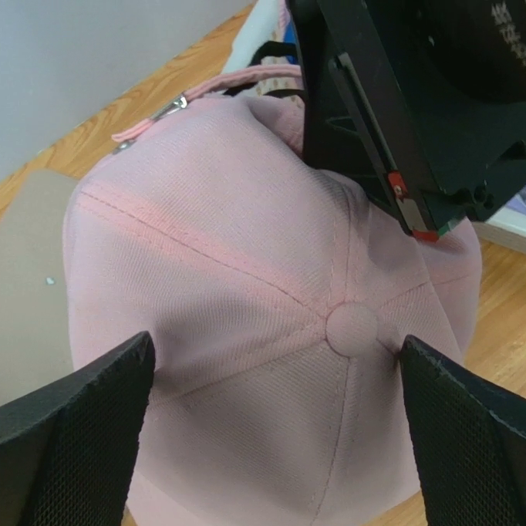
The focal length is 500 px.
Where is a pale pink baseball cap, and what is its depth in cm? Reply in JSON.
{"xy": [236, 255], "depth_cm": 15.1}
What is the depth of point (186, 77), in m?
0.498
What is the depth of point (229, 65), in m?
0.362
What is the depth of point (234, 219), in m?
0.155
